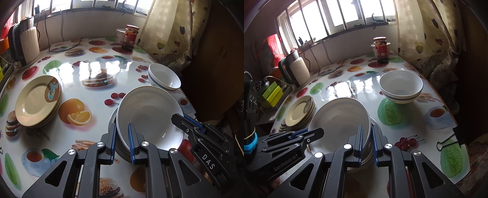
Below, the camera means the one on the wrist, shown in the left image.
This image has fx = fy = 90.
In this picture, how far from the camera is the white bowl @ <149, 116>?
Seen from the camera, the white bowl @ <149, 116> lies at a depth of 156 mm.
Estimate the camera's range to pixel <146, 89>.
Looking through the camera, pixel <146, 89> is about 145 mm away.
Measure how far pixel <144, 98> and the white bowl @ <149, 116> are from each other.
Straight-line distance, pixel <144, 98> to the white bowl @ <149, 116>: 34 mm.
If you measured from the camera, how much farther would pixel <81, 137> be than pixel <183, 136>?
The front-to-back separation from pixel <183, 136> back to pixel <81, 137> is 49 mm.
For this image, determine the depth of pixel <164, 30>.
From where the picture was taken, pixel <164, 30> is about 402 mm away.
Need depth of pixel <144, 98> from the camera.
The distance from the camera to pixel <144, 98> is 149 mm.
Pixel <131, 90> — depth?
The depth of pixel <131, 90> is 135 mm.
